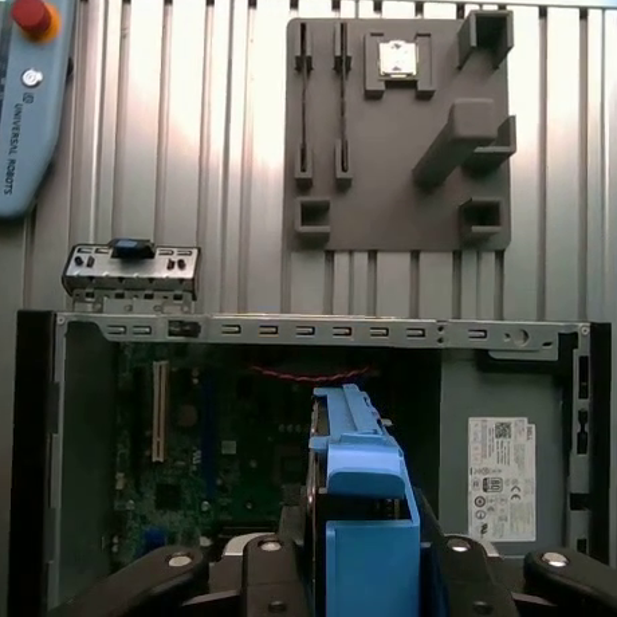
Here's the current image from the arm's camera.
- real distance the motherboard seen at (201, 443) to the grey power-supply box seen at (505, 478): 25.8 centimeters
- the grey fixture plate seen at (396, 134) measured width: 20.4 centimeters
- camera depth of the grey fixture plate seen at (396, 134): 49.1 centimeters
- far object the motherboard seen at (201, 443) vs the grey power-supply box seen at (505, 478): the motherboard
